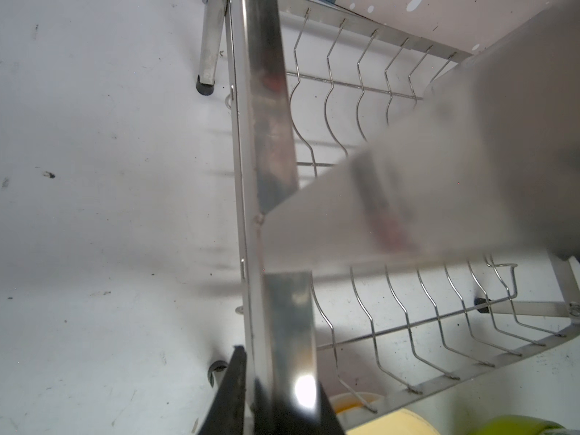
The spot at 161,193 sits 18 centimeters from the camera.
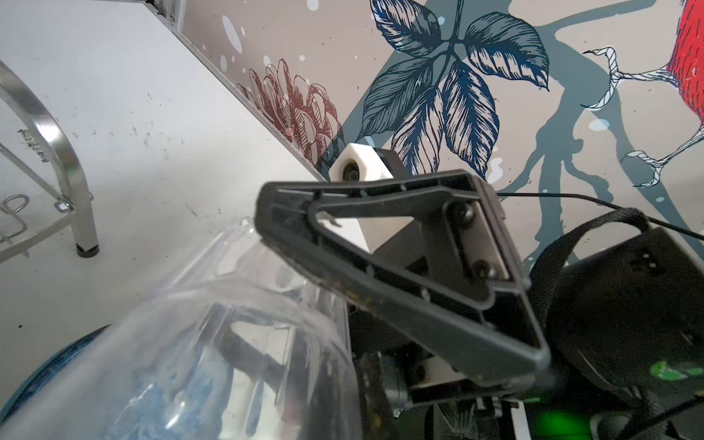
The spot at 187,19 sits 55 centimeters from the camera.
